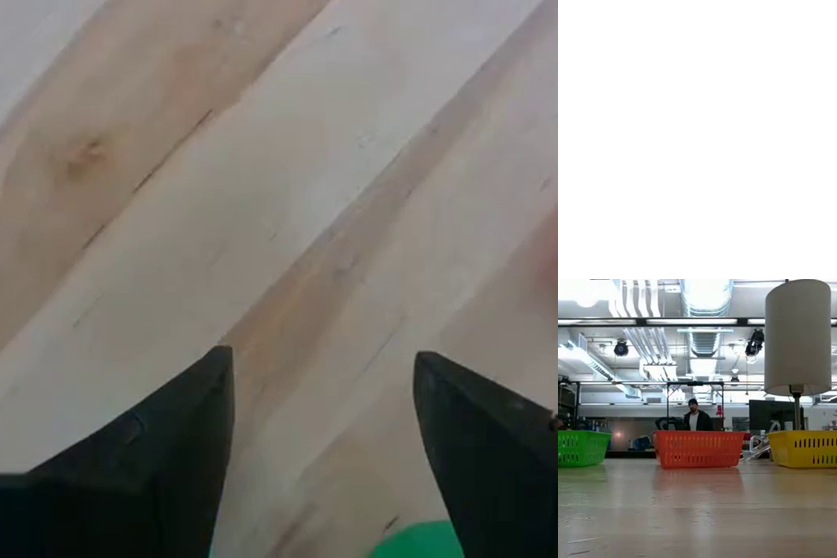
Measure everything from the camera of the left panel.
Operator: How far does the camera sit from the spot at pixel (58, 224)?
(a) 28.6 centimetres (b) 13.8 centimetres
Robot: (b) 13.8 centimetres
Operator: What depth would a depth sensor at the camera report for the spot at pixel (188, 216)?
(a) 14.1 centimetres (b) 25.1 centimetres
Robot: (a) 14.1 centimetres
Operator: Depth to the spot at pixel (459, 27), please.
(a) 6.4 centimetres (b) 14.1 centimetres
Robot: (b) 14.1 centimetres
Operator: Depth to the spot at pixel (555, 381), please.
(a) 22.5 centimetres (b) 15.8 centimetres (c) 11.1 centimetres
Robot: (b) 15.8 centimetres
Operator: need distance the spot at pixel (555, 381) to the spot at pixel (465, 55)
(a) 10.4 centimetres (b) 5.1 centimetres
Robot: (a) 10.4 centimetres
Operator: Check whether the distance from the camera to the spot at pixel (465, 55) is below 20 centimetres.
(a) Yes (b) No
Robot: (a) Yes
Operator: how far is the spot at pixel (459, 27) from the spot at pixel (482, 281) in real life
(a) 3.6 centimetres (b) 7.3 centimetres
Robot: (b) 7.3 centimetres
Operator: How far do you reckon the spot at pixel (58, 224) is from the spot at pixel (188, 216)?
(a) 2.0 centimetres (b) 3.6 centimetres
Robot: (b) 3.6 centimetres
